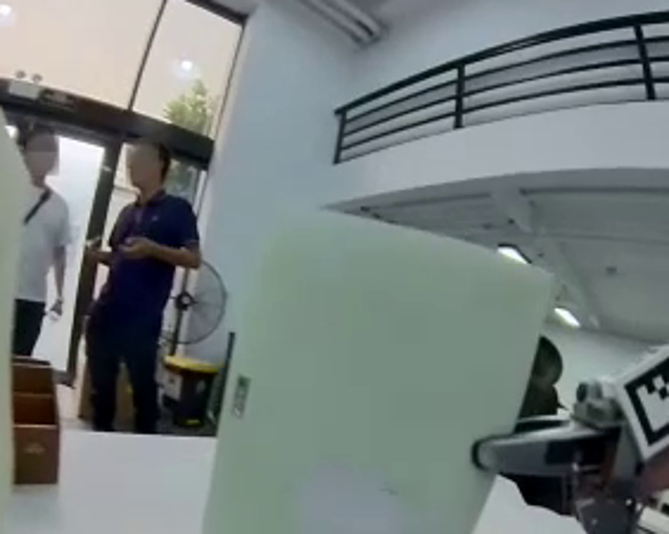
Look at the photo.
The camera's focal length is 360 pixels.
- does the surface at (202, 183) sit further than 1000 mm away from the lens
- Yes.
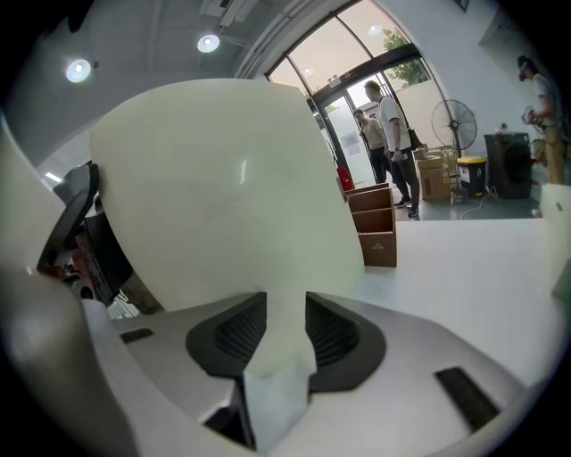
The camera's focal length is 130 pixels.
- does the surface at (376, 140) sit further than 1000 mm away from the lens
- Yes.
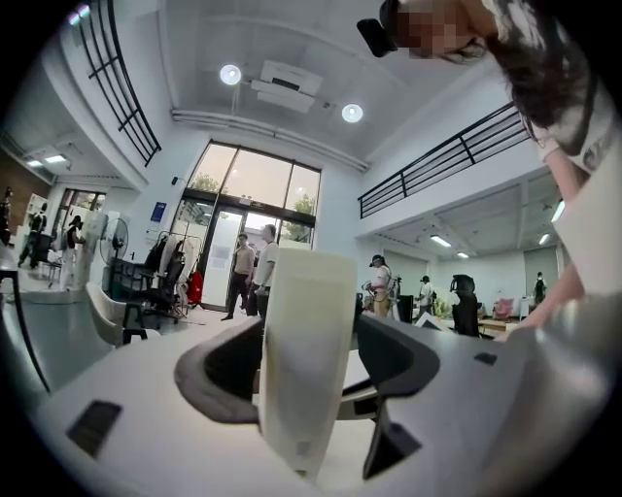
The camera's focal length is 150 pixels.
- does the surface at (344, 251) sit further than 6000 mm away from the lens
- No.
